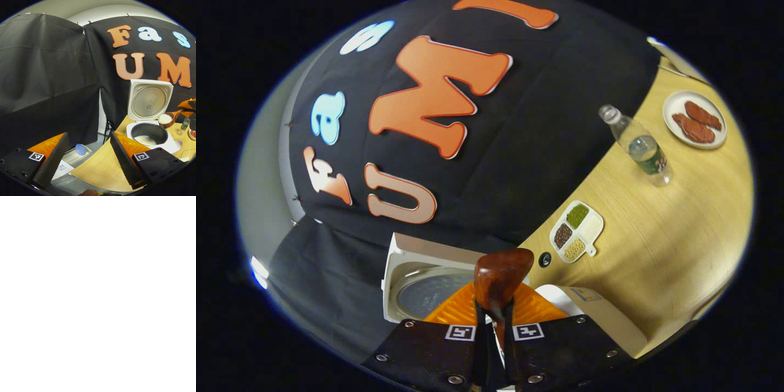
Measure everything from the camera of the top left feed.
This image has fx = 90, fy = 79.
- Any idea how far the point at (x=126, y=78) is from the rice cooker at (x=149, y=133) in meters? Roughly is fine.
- 0.63 m or so.
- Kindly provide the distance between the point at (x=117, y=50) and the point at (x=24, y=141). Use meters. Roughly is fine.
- Straight line: 1.20 m.
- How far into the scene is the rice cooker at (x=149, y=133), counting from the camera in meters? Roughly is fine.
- Close to 0.43 m.
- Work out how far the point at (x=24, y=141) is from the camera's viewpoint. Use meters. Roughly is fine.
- Depth: 0.32 m.
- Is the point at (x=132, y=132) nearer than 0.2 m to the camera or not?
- No.
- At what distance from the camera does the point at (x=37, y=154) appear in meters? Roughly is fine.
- It's 0.05 m away.
